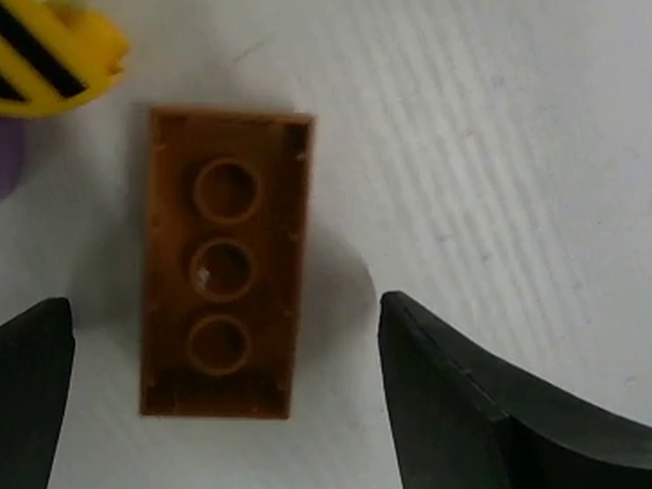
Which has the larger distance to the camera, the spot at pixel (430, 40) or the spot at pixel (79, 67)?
spot at pixel (430, 40)
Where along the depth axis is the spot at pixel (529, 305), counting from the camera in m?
0.166
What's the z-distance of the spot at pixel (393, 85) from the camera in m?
0.147
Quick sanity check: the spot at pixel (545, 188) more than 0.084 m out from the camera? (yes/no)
Yes
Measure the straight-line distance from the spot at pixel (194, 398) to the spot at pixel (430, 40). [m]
0.088
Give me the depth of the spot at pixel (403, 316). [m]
0.129
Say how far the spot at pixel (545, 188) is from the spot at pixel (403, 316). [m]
0.051
